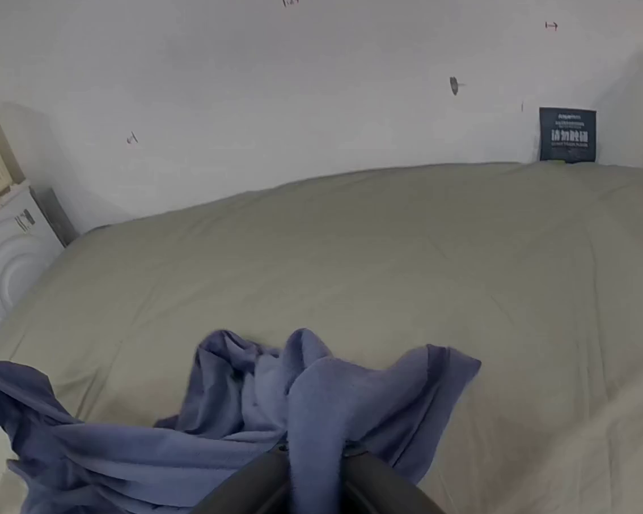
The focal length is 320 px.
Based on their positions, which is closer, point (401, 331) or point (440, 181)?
point (401, 331)

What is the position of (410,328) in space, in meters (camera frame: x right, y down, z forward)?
(0.101, 0.079, 0.345)

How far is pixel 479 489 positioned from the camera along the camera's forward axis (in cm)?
19.0

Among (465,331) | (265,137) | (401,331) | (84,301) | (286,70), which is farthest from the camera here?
(265,137)

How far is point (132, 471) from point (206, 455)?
68 millimetres

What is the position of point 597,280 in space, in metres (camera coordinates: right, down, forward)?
(0.355, 0.019, 0.314)

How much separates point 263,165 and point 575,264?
0.800 metres

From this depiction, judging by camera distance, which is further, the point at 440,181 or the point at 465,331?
the point at 440,181

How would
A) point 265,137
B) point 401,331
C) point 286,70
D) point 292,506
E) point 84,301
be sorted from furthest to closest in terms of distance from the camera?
point 265,137 > point 286,70 > point 84,301 > point 401,331 > point 292,506

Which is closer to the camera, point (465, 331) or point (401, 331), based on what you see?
point (465, 331)

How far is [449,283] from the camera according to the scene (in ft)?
1.272

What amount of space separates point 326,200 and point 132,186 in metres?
0.794

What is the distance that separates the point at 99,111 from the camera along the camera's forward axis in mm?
870

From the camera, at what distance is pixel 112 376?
39.4 centimetres

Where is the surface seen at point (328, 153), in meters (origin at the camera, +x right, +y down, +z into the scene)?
(0.019, -0.280, 0.846)

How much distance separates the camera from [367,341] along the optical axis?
0.348 m

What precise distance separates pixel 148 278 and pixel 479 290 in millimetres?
607

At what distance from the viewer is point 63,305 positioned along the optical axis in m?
0.634

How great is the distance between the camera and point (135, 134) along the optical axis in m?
0.906

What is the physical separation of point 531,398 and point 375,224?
37.8 cm

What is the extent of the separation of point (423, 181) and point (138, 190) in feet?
3.166

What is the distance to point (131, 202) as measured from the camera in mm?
1081

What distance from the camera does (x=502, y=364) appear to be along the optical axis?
0.276m
